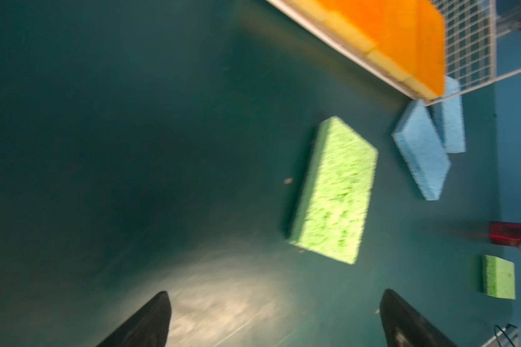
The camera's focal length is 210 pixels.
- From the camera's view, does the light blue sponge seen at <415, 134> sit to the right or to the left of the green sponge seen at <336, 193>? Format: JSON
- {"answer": "right"}
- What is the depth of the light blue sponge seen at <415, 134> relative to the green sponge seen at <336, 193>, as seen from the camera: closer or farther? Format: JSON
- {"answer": "farther"}
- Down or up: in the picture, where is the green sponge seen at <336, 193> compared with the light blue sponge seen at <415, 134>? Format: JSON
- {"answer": "down"}
